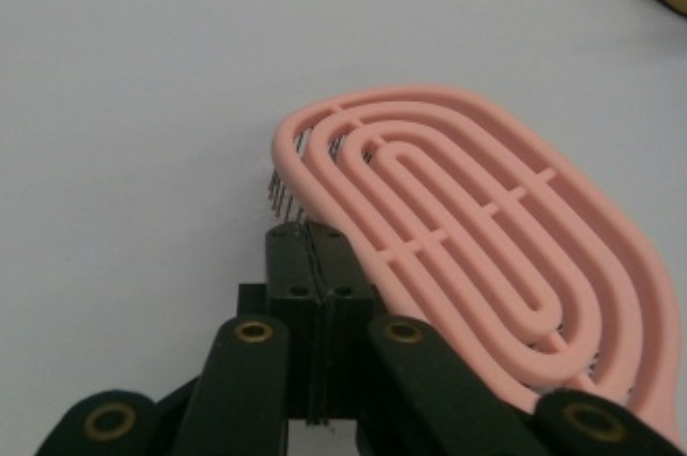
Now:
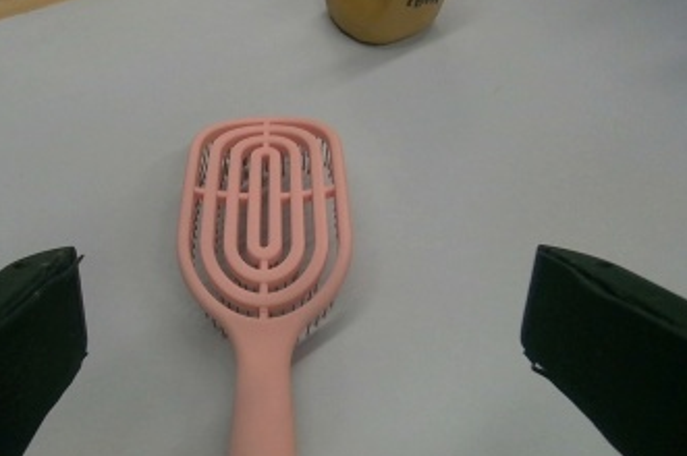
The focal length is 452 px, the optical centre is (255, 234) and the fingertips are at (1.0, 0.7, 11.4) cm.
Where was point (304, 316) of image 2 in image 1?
[670, 398]
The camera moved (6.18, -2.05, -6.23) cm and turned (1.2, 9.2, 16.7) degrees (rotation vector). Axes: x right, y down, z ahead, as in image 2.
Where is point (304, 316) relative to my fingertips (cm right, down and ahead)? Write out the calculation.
Same point in image 1: (670, 398)
Lens distortion: small
Corrected for the turn = (670, 398) rotated by (-1.2, -9.2, -16.7) degrees = (580, 286)
Shift in x = 580 - 304 = 276 px
Pixels from centre = 580 - 255 = 325 px
Depth = (focal length * move right - pixels from centre * move ahead) / shift = (452 * 6.18 - 325 * (-6.23)) / 276 = (2793.36 - (-2024.75)) / 276 = 4818.11 / 276 = 17.5 cm
Right of the camera = (x - centre x) * depth / focal length = (304 - 255) * 17.5 / 452 = 1.9 cm
Down from the camera = (y - centre y) * depth / focal length = (316 - 234) * 17.5 / 452 = 3.2 cm
Offset = (right, down, depth) - fingertips = (1.9, 3.2, 17.5) - (1.0, 0.7, 11.4) = (0.9, 2.5, 6.1) cm
Between the fingers? no
